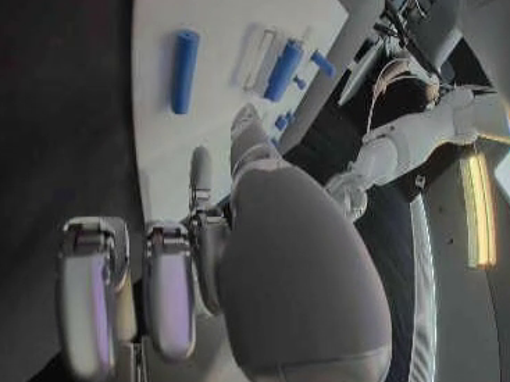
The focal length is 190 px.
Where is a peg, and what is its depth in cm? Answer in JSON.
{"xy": [185, 71], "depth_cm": 10.8}
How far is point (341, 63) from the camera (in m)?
0.451
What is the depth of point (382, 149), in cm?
35.0
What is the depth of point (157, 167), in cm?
17.6
